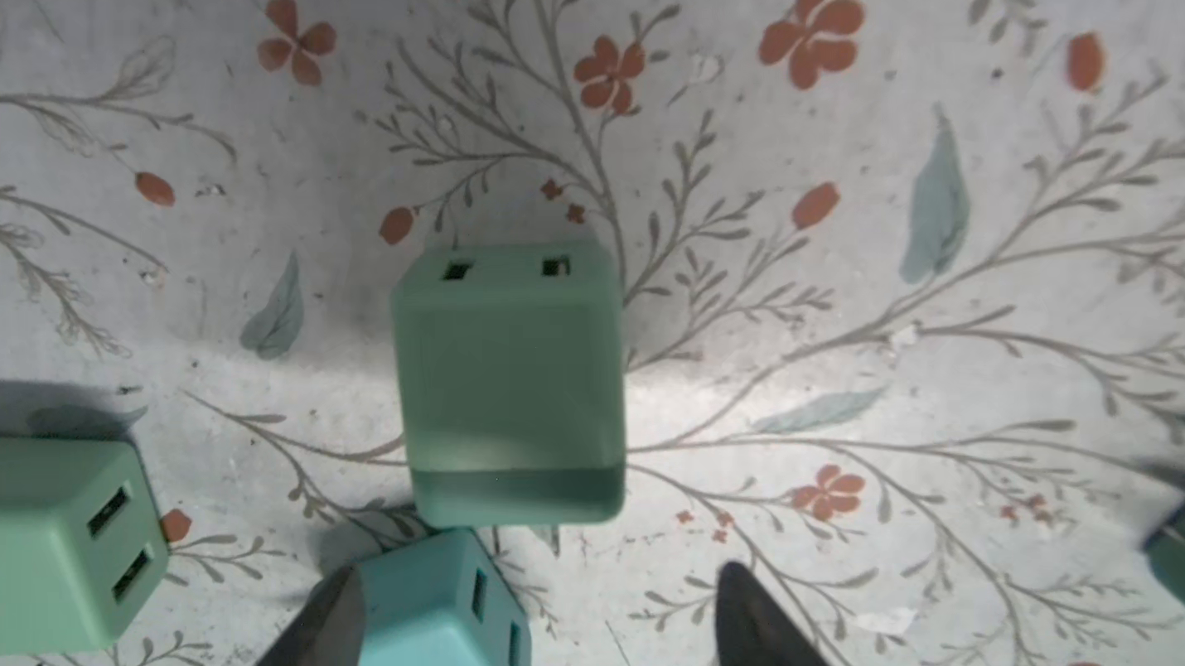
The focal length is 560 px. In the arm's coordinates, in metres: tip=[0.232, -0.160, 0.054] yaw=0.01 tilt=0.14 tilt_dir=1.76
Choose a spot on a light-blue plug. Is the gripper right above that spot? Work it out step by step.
Light-blue plug: pixel (437, 649)
Spot straight below the gripper: (534, 537)
Error right in the picture ~ -0.021 m
Error up in the picture ~ -0.032 m
Picture right, in the arm's axes = (cos(yaw), sin(yaw)) = (cos(0.01), sin(0.01)) = (1.000, 0.010)
Picture up, in the arm's axes = (-sin(yaw), cos(yaw)) = (-0.010, 1.000)
Move = error right * picture right + error up * picture up = -0.021 * (1.000, 0.010) + (-0.032) * (-0.010, 1.000) = (-0.021, -0.032) m
Target = tip + move = (0.232, -0.160) + (-0.021, -0.032) = (0.211, -0.192) m
Length of the move = sqrt((-0.021)**2 + (-0.032)**2) = 0.038 m
Lined up (within 0.02 m)? 0.038 >= 0.02, so no
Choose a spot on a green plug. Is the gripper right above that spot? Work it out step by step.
Green plug: pixel (508, 384)
Spot straight below the gripper: (534, 537)
Error right in the picture ~ -0.005 m
Error up in the picture ~ 0.031 m
Picture right, in the arm's axes = (cos(yaw), sin(yaw)) = (cos(0.01), sin(0.01)) = (1.000, 0.010)
Picture up, in the arm's axes = (-sin(yaw), cos(yaw)) = (-0.010, 1.000)
Move = error right * picture right + error up * picture up = -0.005 * (1.000, 0.010) + 0.031 * (-0.010, 1.000) = (-0.005, 0.031) m
Target = tip + move = (0.232, -0.160) + (-0.005, 0.031) = (0.227, -0.129) m
Length of the move = sqrt((-0.005)**2 + 0.031**2) = 0.031 m
Lined up (within 0.02 m)? 0.031 >= 0.02, so no
